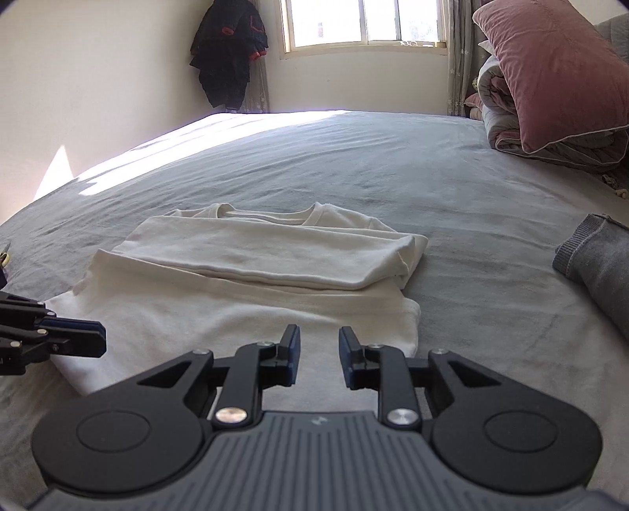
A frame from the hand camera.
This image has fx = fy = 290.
<question>Estimate how far from the lens the surface at column 249, row 358 is. (Unit: cm) A rough figure will do.</question>
<answer>9 centimeters</answer>
<question>distance camera the surface at column 373, row 206
(Unit: cm) A rough figure will do.</question>
<answer>38 centimeters</answer>
<question>What distance separates the surface at column 83, row 133 from the camera in cm? A rough figure will do.</question>
<answer>127 centimeters</answer>
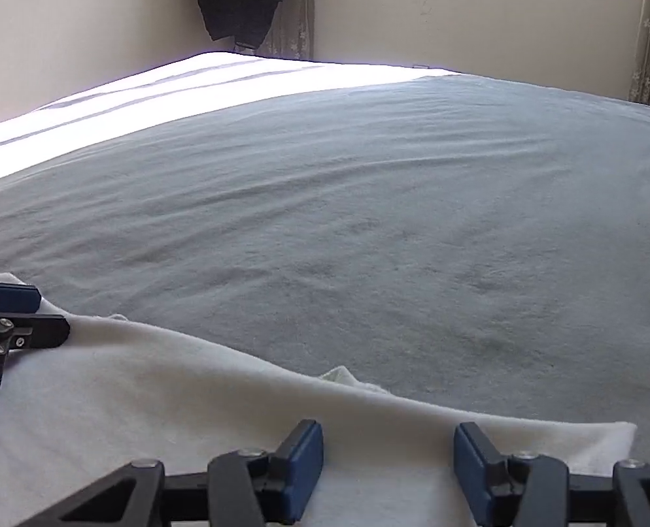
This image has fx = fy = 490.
<question>Estimate how far from the lens the surface at column 153, row 4 is. (Unit: cm) A rough figure will do.</question>
<answer>196 centimeters</answer>
<question>distance camera the garment seen at column 157, row 379
(Unit: cm) A rough figure will do.</question>
<answer>17 centimeters</answer>
<question>What distance separates the surface at column 17, row 490 from the camera in cm? A rough figure will do.</question>
<answer>13 centimeters</answer>
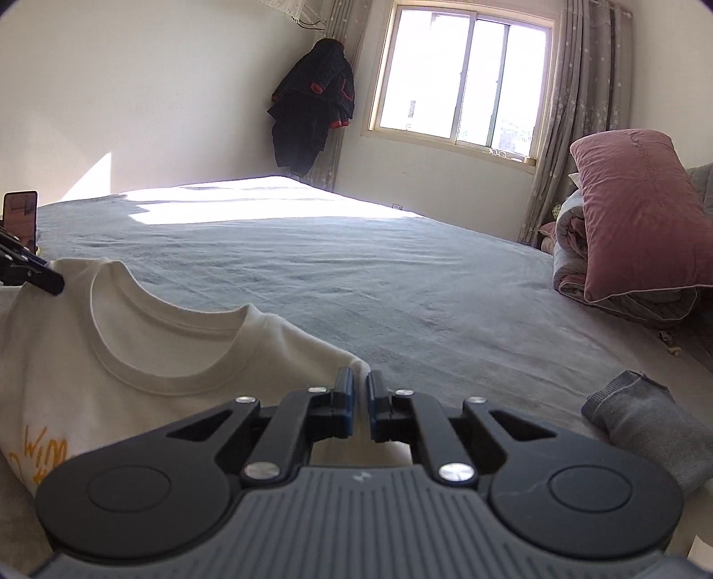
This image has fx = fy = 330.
<question>Estimate how far from the lens the surface at column 498, row 240 is. (Unit: cm) A rough figure will do.</question>
<answer>135 centimeters</answer>
<question>distance camera the surface at column 300, row 150
(Unit: cm) A rough figure will do.</question>
<answer>234 centimeters</answer>
<question>What distance separates the surface at column 538, row 103 from the camera in cm? A rough figure will do.</question>
<answer>202 centimeters</answer>
